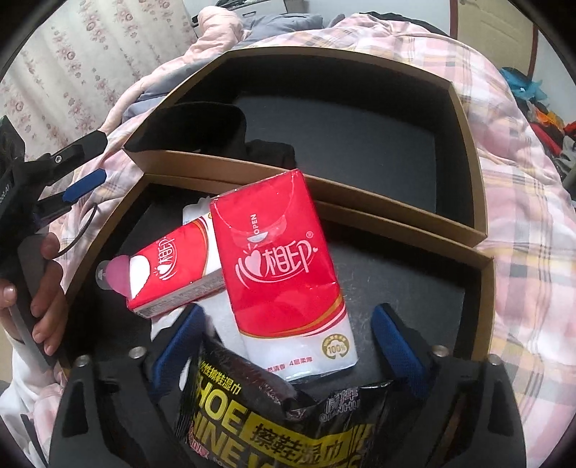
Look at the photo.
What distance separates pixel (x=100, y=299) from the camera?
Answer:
0.154 metres.
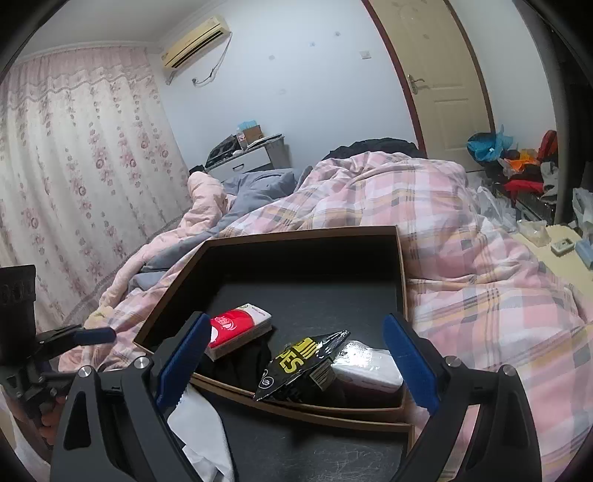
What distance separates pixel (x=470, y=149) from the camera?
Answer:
1.327 metres.
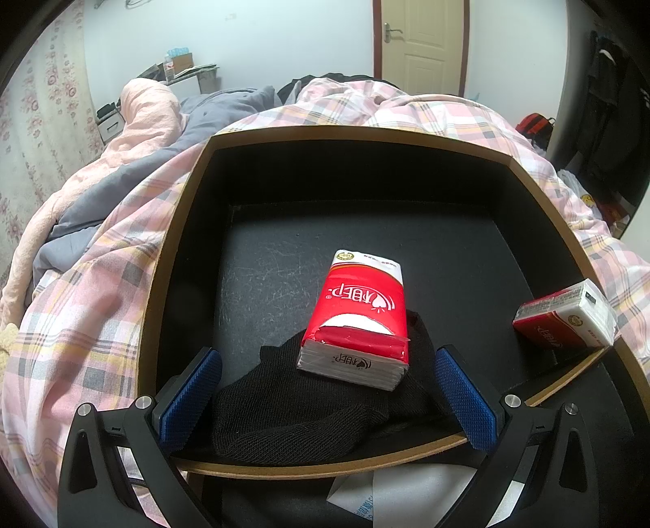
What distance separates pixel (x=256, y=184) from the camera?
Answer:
0.214 metres.
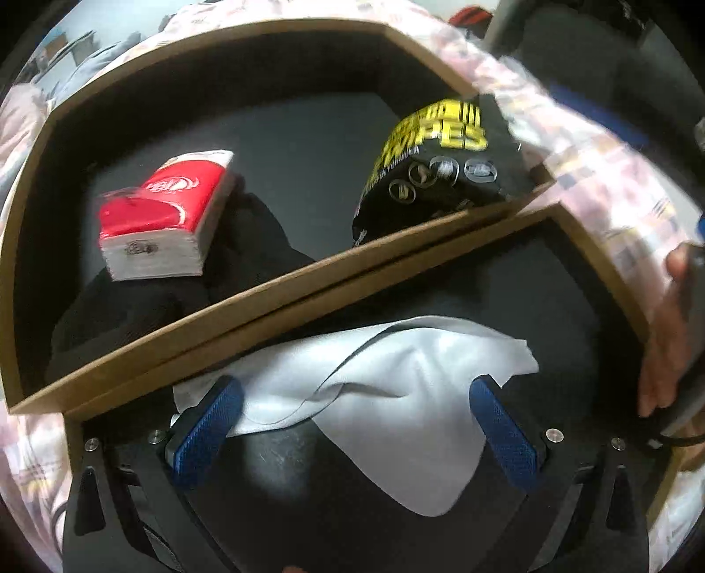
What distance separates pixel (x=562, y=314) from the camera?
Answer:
0.184 metres.
